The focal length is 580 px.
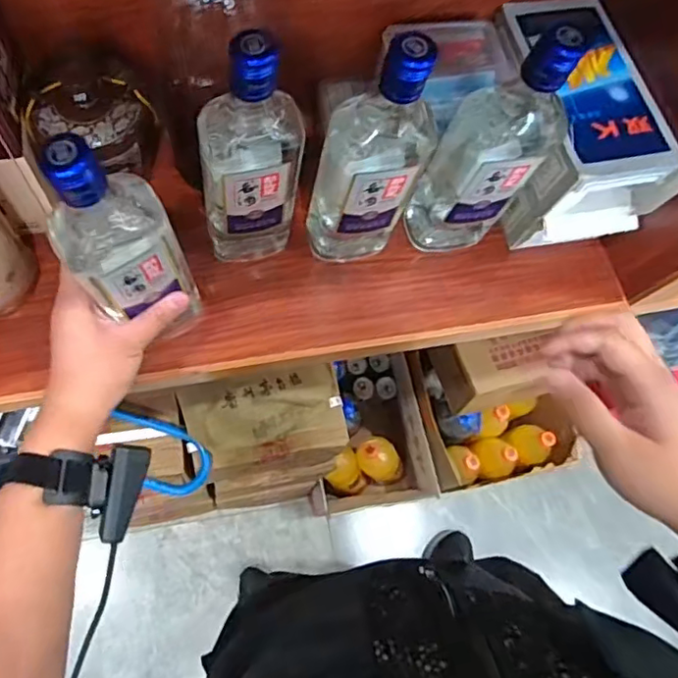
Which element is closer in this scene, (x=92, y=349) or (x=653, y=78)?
(x=92, y=349)

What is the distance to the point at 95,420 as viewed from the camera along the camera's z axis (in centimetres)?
40.2

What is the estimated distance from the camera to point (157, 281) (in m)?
0.398

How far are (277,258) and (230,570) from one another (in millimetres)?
1039

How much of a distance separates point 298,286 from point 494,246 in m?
0.193

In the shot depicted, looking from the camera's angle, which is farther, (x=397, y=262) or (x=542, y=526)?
(x=542, y=526)

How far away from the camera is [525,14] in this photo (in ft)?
1.688

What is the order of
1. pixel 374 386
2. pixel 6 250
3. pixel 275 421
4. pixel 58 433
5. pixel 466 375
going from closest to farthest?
pixel 58 433
pixel 6 250
pixel 275 421
pixel 466 375
pixel 374 386

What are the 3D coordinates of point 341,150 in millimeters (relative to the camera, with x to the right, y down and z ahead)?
(0, -142, 428)

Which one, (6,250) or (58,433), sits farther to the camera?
(6,250)

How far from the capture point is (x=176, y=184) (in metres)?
0.532

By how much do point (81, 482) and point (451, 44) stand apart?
1.541ft

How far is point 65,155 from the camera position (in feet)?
0.907

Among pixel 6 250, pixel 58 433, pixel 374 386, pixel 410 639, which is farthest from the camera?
pixel 374 386

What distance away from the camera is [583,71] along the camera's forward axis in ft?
1.674

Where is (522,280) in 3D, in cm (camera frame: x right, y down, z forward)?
(17.2, -6.0, 58.9)

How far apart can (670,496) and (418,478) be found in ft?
3.361

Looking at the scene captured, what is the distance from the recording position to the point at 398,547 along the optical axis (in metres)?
1.427

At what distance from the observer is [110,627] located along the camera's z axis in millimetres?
1258

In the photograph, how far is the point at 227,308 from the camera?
53.8 cm

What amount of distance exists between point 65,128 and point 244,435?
0.441 meters

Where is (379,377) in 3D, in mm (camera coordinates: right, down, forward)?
(86, 86, 1439)

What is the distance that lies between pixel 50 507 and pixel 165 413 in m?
0.415
